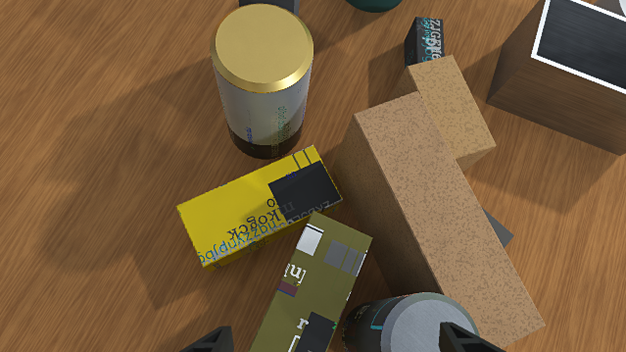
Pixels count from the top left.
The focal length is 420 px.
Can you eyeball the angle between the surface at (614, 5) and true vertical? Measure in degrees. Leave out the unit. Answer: 1
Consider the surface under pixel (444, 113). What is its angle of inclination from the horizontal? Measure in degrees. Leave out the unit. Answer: 0
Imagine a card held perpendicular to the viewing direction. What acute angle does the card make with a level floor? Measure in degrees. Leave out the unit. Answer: 20
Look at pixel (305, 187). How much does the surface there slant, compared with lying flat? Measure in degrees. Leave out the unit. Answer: 0
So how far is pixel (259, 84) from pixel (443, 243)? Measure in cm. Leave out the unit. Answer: 14.9
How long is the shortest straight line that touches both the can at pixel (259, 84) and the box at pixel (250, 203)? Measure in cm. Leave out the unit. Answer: 1.2
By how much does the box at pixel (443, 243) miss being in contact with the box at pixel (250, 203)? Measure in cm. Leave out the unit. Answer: 1.2
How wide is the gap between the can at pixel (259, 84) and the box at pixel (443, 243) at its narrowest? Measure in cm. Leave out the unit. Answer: 3.8
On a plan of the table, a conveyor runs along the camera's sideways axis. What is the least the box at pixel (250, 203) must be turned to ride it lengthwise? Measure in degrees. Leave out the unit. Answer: 27
